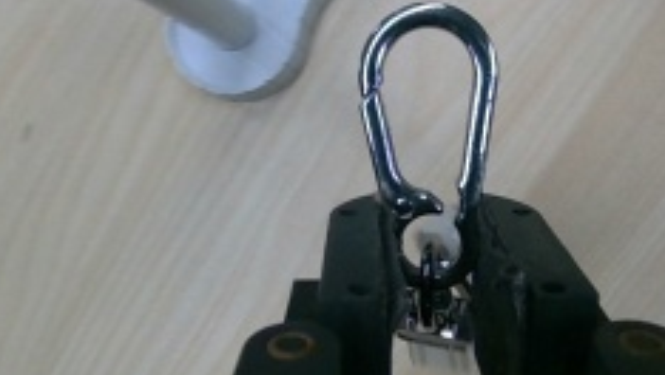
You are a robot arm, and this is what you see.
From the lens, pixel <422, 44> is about 25.9 centimetres away.
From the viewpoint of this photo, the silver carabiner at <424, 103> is 25.8 centimetres away.
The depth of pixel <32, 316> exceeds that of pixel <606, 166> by 5.5 centimetres.
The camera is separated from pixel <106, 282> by 28.9 centimetres.
